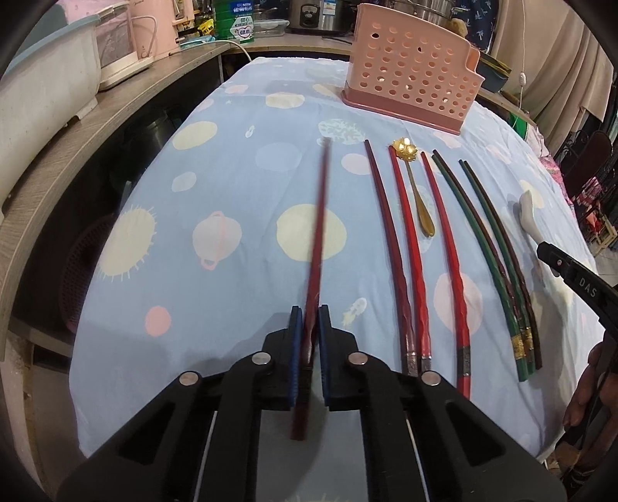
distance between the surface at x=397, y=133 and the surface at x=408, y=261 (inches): 6.7
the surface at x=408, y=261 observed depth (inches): 6.0
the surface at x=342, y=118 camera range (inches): 9.5
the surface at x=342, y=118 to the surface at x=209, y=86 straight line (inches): 21.2
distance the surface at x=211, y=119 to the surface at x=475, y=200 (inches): 11.9
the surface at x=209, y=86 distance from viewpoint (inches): 20.6
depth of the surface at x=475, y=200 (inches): 7.7
